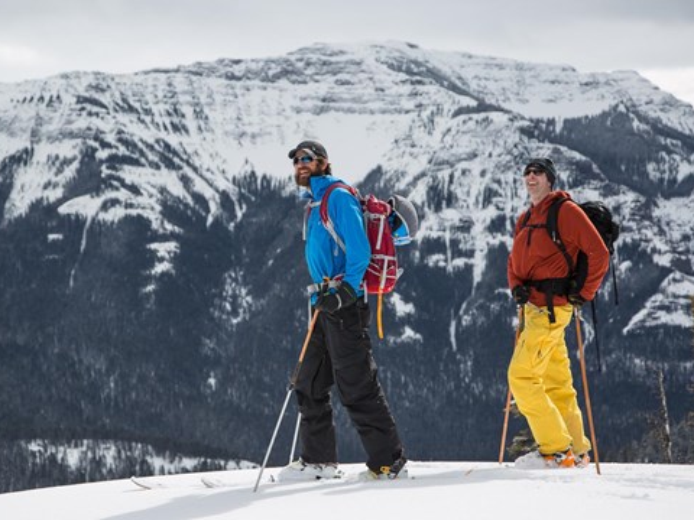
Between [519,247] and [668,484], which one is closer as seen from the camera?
[668,484]

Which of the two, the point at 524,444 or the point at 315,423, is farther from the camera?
the point at 524,444

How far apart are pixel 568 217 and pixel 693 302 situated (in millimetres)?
23261

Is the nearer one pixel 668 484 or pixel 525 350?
pixel 668 484

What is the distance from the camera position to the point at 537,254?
35.6ft

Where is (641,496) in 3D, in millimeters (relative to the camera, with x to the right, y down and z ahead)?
(2313, 1860, 8303)

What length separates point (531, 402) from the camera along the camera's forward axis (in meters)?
10.7

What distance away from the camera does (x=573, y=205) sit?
10553 millimetres

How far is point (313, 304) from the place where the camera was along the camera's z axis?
33.2 feet

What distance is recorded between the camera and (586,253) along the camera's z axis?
1059 cm

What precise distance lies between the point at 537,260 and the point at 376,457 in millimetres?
2696

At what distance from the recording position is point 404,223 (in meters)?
10.3

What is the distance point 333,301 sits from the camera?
31.3 ft

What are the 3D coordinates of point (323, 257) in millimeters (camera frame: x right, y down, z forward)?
(-228, -21, 9944)

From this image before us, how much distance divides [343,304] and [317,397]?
1.32m

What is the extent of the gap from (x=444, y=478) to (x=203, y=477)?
2669mm

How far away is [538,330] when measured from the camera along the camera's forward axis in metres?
10.8

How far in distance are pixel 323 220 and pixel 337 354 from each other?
4.22 ft

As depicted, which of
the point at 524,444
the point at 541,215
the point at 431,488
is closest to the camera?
the point at 431,488

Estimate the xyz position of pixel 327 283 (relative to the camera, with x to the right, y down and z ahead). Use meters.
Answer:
(-0.19, 0.23, 9.89)

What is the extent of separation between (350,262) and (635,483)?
3.17 metres

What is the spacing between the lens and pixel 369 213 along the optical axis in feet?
33.0

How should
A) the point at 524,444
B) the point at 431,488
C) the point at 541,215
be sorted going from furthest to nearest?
the point at 524,444, the point at 541,215, the point at 431,488
